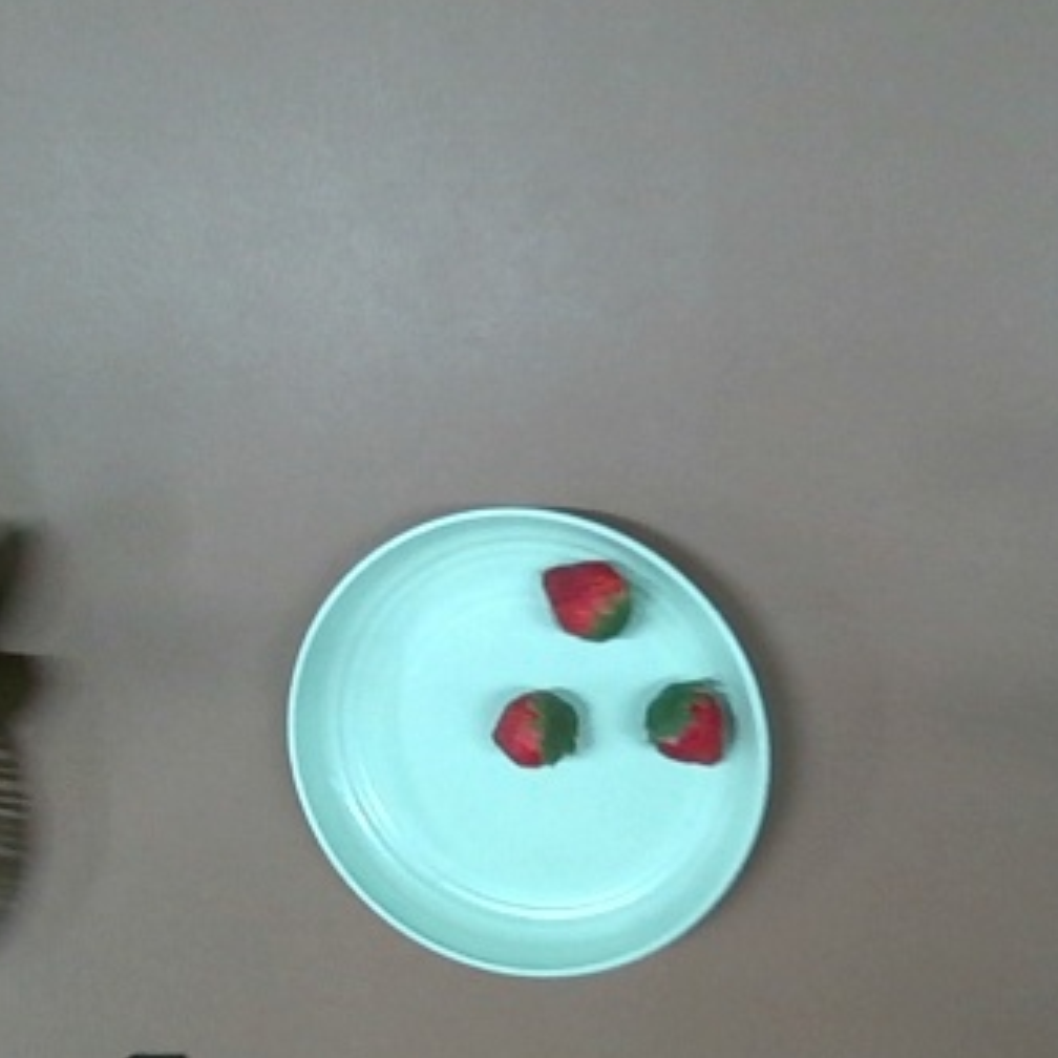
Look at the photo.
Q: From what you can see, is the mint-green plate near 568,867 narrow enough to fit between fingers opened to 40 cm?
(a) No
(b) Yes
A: (b) Yes
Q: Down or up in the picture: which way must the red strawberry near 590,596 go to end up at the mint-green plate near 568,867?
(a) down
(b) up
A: (a) down
